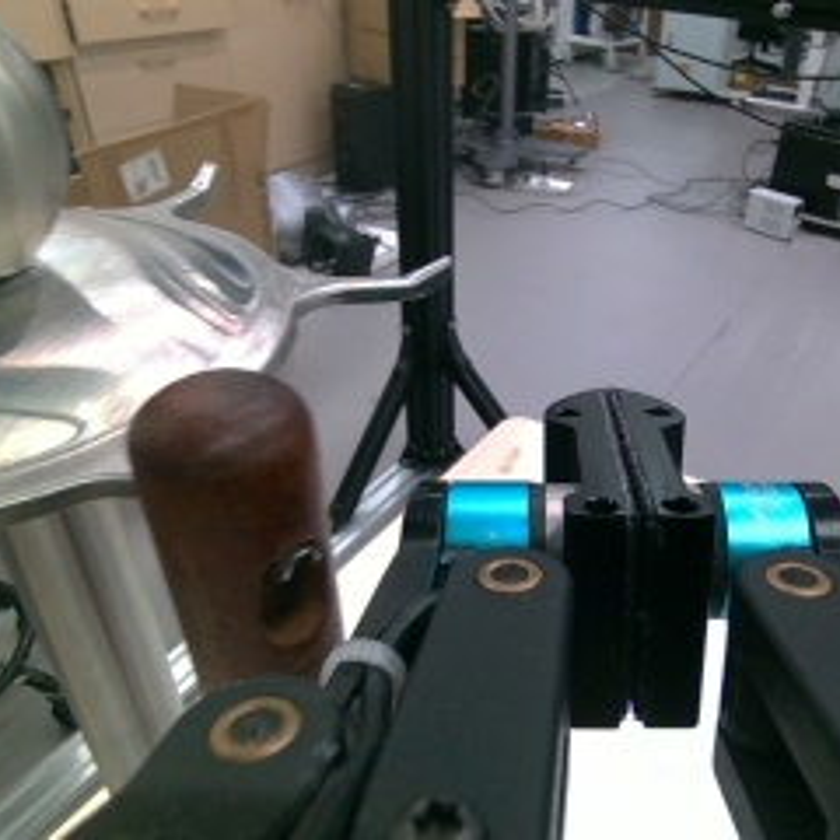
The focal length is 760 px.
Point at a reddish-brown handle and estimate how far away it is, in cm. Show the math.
Position in the image: (225, 463)
Opposite edges: (154, 540), (324, 512)
Apparent size = sqrt((324 - 154)**2 + (540 - 512)**2) = 172 px
Real size ~ 1.7 cm
Depth = focal length * real size / apparent size = 760 * 1.7 / 172 = 7.5 cm
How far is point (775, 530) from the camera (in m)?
0.084
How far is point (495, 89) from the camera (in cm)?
367.3
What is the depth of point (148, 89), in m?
2.408
